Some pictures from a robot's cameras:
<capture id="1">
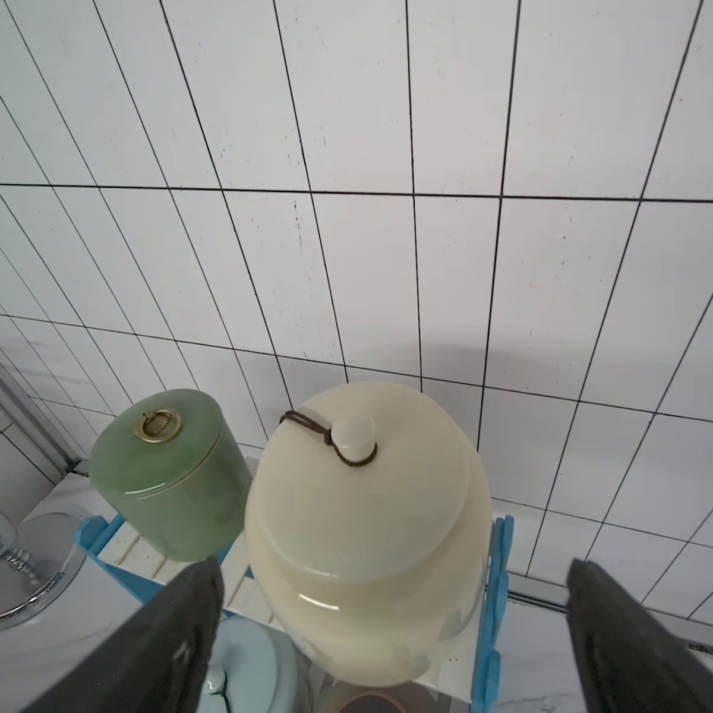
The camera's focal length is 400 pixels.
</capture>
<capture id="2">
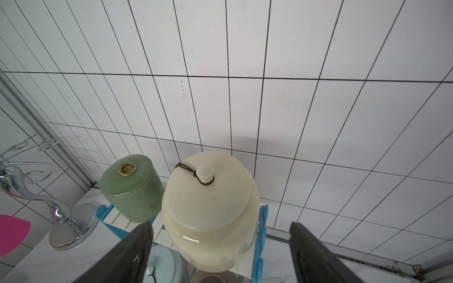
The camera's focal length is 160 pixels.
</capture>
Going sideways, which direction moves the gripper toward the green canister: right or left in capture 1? Left.
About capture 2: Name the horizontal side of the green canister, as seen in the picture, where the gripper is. Right.
